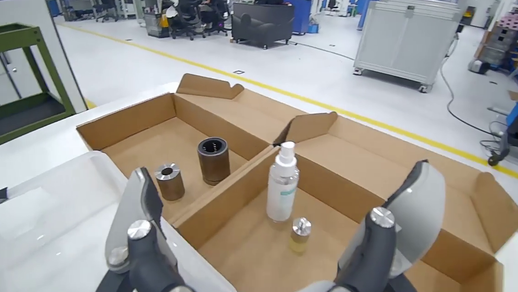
(1) Find the true width of the small white bottle at (283, 177). I need it in mm. Leave out the unit.
Solution: 40
(2) Give me the range from the camera to the cylindrical bearing at (214, 152). I need it in mm. Leave out the unit.
Solution: 362
